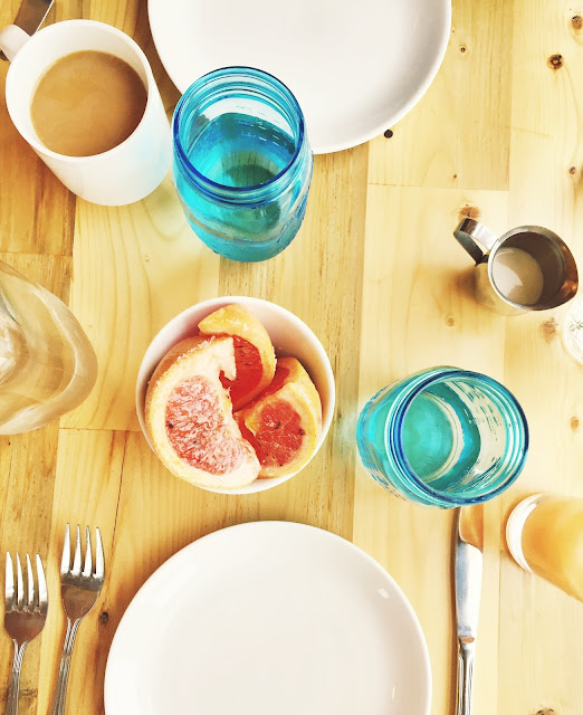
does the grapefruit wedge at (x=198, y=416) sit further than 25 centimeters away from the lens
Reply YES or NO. YES.
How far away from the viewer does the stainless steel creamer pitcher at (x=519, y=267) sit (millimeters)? ~603 millimeters.
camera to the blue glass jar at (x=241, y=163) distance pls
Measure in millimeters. ~581 millimeters.
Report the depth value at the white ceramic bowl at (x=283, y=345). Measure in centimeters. ~57.1 centimeters.
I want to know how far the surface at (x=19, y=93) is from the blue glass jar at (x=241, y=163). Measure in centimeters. ~13.1 centimeters.
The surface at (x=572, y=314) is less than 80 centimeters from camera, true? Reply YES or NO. YES.
